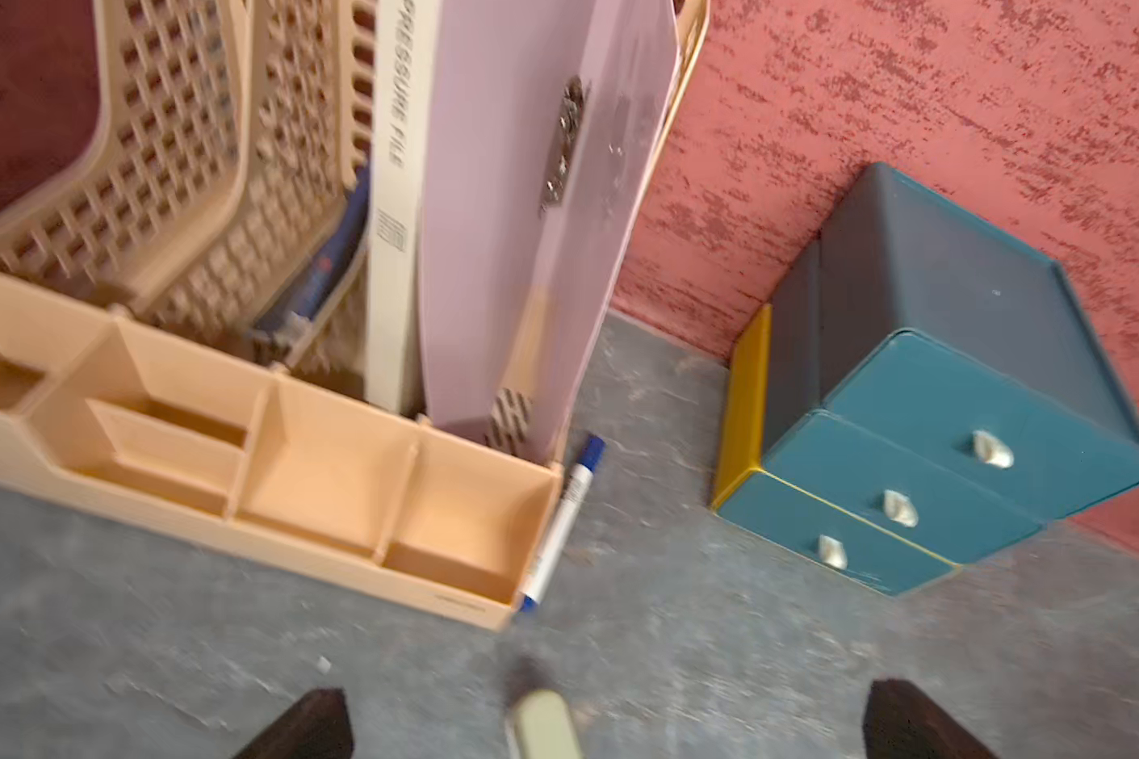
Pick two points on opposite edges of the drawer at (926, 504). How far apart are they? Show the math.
True span ≈ 18.4 cm
Edge pixels: (785, 436), (1008, 544)
Span in the image = √((1008 - 785)² + (544 - 436)²) = 248 px
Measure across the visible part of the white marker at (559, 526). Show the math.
True span ≈ 14.1 cm
Edge pixels: (526, 611), (595, 437)
Span in the image = √((595 - 526)² + (611 - 437)²) = 187 px
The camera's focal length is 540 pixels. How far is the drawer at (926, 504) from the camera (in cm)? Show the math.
Depth = focal length × true span / span in the image = 540 × 18.4 / 248 = 40.1 cm
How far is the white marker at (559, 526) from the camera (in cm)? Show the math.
Depth = focal length × true span / span in the image = 540 × 14.1 / 187 = 40.7 cm
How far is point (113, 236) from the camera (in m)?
0.36
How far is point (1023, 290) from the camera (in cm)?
39.8
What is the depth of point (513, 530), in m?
0.37
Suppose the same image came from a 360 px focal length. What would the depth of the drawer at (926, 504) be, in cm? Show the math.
Depth = focal length × true span / span in the image = 360 × 18.4 / 248 = 26.7 cm
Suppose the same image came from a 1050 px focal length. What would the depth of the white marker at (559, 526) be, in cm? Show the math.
Depth = focal length × true span / span in the image = 1050 × 14.1 / 187 = 79.2 cm
